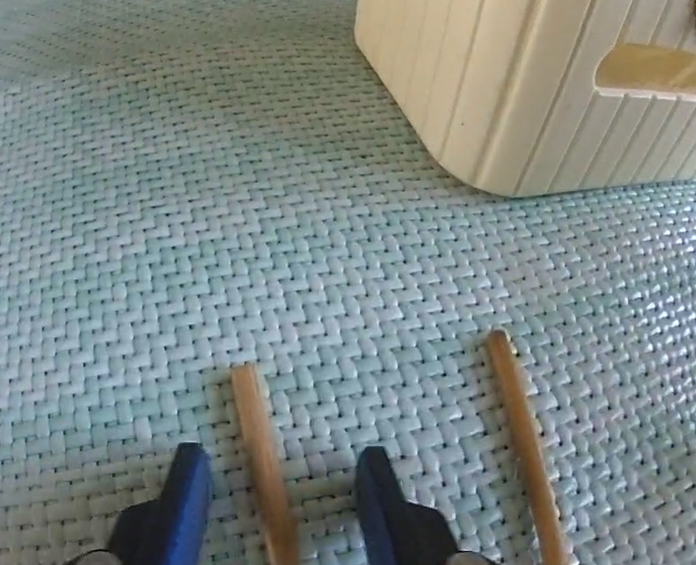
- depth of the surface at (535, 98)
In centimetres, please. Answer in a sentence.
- In camera coordinates, the surface at (535, 98) has a depth of 14.8 cm.
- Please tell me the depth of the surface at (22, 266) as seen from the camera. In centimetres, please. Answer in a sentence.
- The distance from the camera to the surface at (22, 266) is 14.6 cm.
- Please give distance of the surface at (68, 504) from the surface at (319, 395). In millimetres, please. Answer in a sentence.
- The segment joining the surface at (68, 504) and the surface at (319, 395) has a length of 68 mm.
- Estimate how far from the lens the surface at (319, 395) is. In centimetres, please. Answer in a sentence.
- From the lens, the surface at (319, 395) is about 13.4 cm away.
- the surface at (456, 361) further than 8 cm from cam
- Yes.
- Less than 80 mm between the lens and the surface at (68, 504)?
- No.
